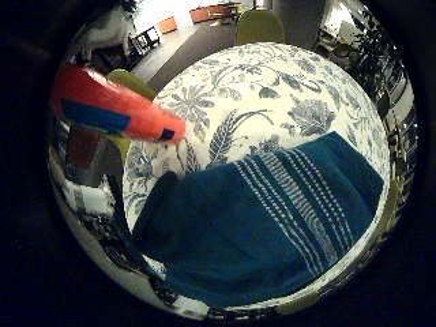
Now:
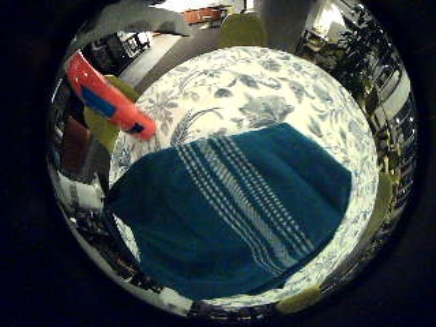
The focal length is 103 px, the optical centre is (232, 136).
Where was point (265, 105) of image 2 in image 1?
[312, 110]
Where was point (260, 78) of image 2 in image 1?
[301, 79]
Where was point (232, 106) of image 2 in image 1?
[280, 110]
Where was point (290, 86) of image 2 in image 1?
[329, 90]
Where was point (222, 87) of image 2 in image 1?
[266, 86]
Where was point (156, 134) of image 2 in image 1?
[186, 138]
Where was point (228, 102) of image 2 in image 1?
[275, 105]
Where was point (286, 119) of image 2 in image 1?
[332, 126]
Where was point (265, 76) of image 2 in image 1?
[304, 78]
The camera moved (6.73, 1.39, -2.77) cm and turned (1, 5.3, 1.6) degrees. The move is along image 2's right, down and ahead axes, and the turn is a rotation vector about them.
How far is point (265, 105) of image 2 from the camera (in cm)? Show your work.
Match in image 1: (312, 110)
Lens distortion: too large to triangulate
Depth: about 20.3 cm
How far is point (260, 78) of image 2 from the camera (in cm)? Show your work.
Match in image 1: (301, 79)
Lens distortion: too large to triangulate
Depth: about 23.4 cm
